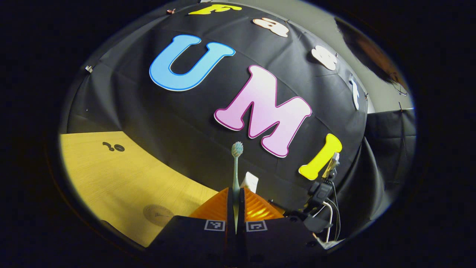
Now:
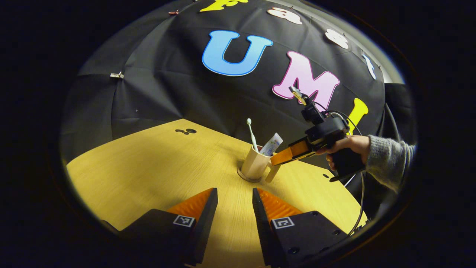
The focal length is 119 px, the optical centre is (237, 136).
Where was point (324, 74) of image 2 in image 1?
[292, 100]
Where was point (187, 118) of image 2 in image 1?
[126, 131]
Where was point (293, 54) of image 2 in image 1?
[256, 69]
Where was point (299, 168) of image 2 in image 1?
hidden
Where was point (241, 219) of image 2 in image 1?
out of view
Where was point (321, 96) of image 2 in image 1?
[283, 131]
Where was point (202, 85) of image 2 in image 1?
[142, 96]
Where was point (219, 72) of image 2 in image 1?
[159, 83]
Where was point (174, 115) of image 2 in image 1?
[114, 124]
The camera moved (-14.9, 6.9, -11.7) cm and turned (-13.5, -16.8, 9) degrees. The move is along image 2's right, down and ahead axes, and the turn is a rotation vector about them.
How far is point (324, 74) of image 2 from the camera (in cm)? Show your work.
In image 1: (292, 100)
Lens distortion: too large to triangulate
Depth ≈ 42.2 cm
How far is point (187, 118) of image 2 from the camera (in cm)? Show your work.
In image 1: (126, 131)
Lens distortion: too large to triangulate
Depth ≈ 66.5 cm
